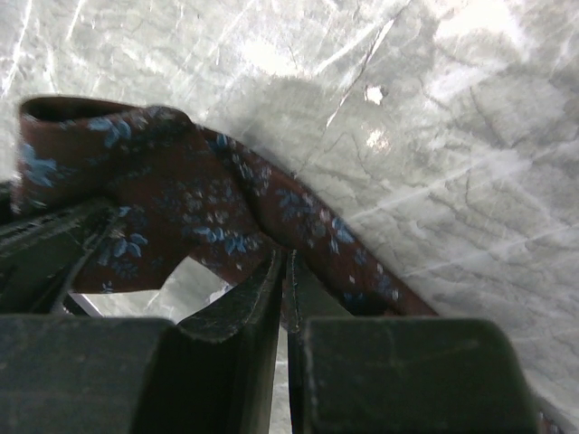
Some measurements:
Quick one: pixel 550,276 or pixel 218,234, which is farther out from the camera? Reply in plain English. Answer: Pixel 218,234 is farther.
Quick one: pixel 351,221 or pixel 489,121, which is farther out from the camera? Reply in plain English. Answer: Pixel 351,221 is farther.
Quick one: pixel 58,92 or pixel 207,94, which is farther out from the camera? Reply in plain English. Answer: Pixel 58,92 is farther.
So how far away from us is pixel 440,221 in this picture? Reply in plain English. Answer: Maybe 12.3cm.
